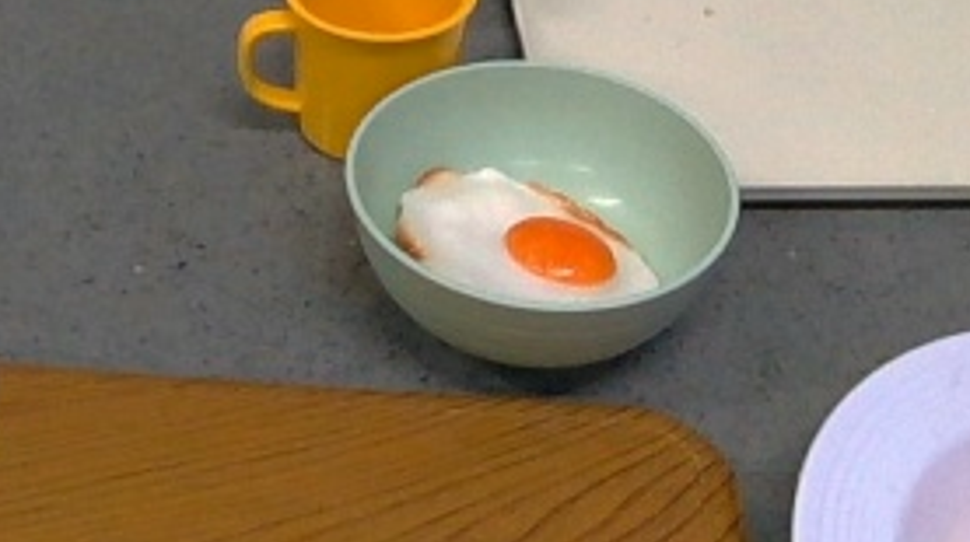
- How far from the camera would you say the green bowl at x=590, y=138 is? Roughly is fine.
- The green bowl at x=590, y=138 sits 53 cm from the camera.
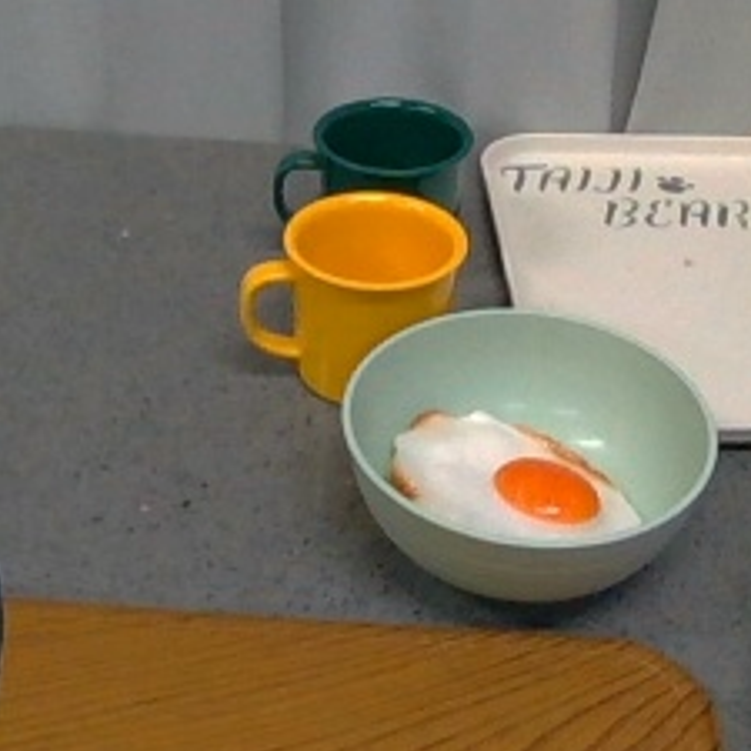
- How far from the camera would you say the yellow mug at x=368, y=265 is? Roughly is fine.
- The yellow mug at x=368, y=265 sits 59 cm from the camera.
